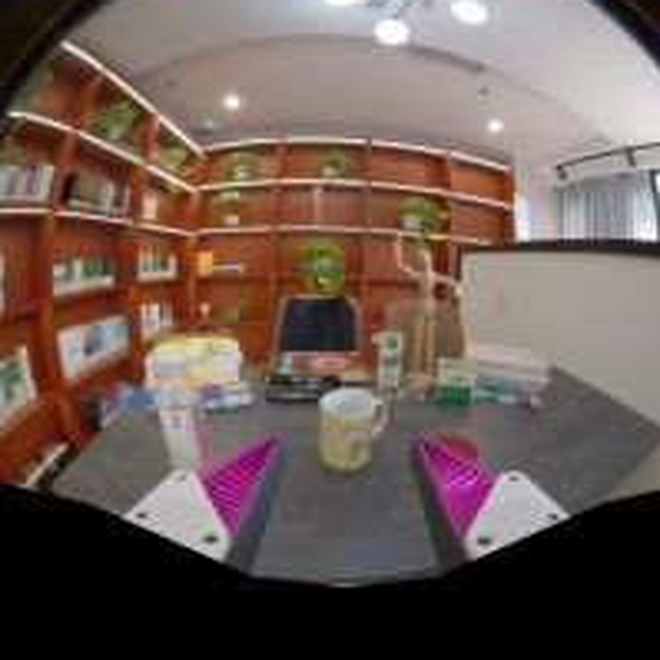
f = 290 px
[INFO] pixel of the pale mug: [353, 429]
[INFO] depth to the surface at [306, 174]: 246 cm.
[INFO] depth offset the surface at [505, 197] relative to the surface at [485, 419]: 194 cm.
